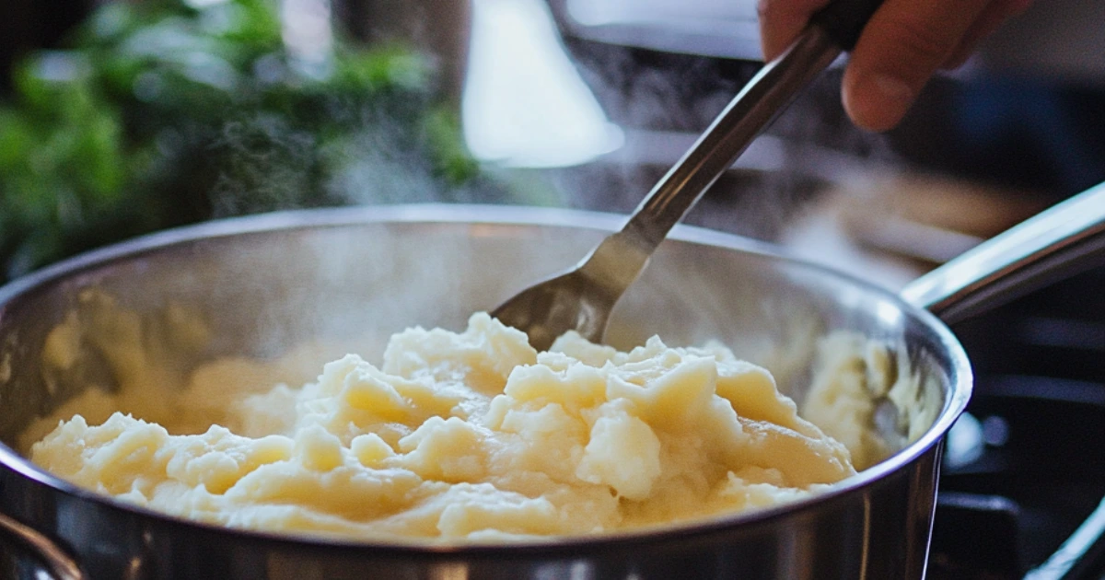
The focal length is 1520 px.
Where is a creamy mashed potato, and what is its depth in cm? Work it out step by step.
Position in the image: (468, 440)
Edges: (29, 453), (866, 426)
Size in the image = √((866 − 29)² + (453 − 426)²) = 837 px
Actual size ≈ 19.5 cm
Depth = focal length × actual size ÷ size in the image = 1520 × 19.5 ÷ 837 = 35.4 cm
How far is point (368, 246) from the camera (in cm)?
47.9
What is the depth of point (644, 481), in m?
0.341
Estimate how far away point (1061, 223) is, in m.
0.398
